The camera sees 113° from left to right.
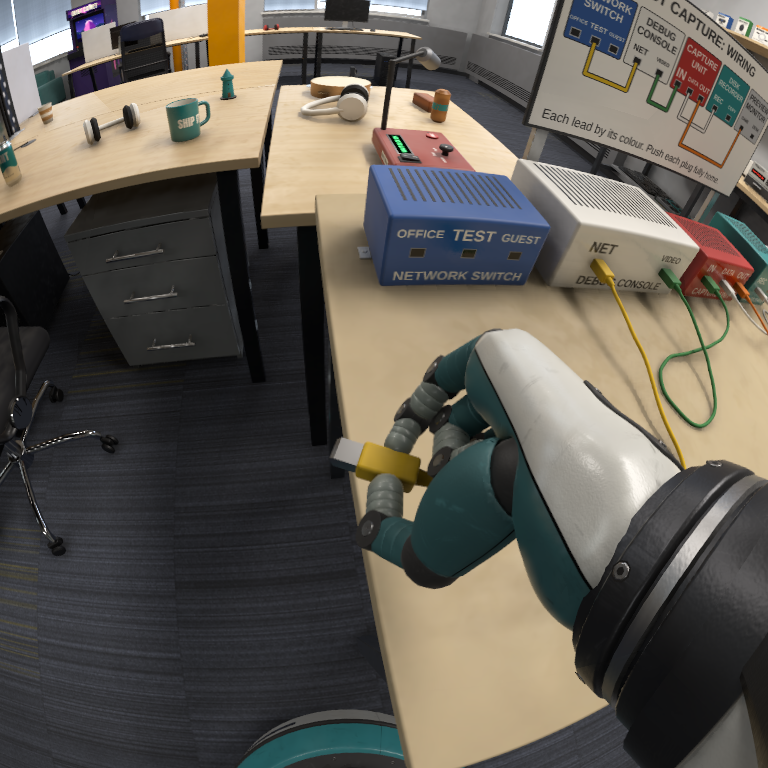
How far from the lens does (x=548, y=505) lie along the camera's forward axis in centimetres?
7.4

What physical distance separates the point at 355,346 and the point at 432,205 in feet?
0.464

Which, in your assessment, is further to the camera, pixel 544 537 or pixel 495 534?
pixel 495 534

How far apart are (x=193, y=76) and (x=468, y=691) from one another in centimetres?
213.8

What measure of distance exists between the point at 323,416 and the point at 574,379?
96.8cm

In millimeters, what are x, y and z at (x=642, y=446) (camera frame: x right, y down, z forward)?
(56, 14, 71)

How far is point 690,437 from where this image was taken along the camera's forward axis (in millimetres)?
305

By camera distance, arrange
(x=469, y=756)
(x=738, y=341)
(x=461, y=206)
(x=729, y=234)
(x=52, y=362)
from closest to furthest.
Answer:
(x=469, y=756) → (x=461, y=206) → (x=738, y=341) → (x=729, y=234) → (x=52, y=362)

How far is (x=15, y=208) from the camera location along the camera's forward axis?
21.61 inches

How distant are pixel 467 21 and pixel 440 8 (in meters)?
0.532

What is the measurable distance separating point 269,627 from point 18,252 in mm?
1639

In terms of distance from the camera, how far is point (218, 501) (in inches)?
39.61

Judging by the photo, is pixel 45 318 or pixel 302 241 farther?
pixel 45 318

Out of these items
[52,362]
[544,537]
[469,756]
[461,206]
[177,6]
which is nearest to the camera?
[544,537]

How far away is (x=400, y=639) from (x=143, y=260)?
41.19 inches

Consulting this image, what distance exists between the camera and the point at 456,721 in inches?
6.53

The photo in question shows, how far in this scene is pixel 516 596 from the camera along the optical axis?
215 mm

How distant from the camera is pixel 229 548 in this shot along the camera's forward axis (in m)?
0.935

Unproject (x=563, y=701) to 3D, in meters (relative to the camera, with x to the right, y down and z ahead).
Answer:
(0.115, 0.203, 0.172)

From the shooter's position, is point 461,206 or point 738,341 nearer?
point 461,206

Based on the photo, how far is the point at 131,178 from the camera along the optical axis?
0.620 metres

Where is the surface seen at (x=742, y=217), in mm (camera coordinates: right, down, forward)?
(2580, -1198, 1781)

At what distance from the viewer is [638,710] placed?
38 millimetres
